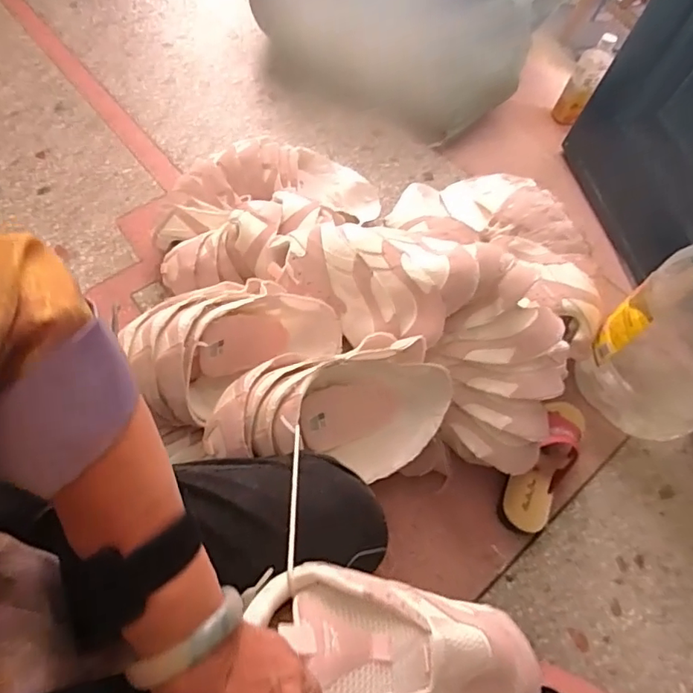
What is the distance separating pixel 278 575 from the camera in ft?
1.313

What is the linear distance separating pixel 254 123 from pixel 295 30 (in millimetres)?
283

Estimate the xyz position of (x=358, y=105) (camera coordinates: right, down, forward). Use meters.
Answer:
(0.026, -0.599, 1.266)

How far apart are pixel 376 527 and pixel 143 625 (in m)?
0.259

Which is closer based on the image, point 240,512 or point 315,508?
point 240,512

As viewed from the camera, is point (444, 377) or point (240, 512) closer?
point (240, 512)

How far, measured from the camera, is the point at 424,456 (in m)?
0.809

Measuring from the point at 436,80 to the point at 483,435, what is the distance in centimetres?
90.0

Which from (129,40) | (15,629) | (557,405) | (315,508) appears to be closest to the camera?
(15,629)

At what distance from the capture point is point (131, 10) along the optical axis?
1302mm

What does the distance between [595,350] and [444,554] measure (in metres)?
0.391

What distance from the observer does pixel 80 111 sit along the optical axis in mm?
1109

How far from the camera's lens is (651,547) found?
2.800ft

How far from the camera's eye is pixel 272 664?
11.68 inches

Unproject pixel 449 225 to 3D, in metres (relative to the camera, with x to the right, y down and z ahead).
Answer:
(0.180, -0.222, 0.960)

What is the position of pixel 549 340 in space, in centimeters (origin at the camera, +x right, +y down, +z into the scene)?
(24.8, -1.1, 69.1)

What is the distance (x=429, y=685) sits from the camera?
396mm

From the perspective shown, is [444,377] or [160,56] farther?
[160,56]

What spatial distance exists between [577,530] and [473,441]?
0.243 metres

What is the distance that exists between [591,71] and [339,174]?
62.6 centimetres

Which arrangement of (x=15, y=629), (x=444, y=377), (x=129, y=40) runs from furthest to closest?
(x=129, y=40), (x=444, y=377), (x=15, y=629)

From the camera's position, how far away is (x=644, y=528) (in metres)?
0.863

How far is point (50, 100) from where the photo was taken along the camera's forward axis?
3.641ft
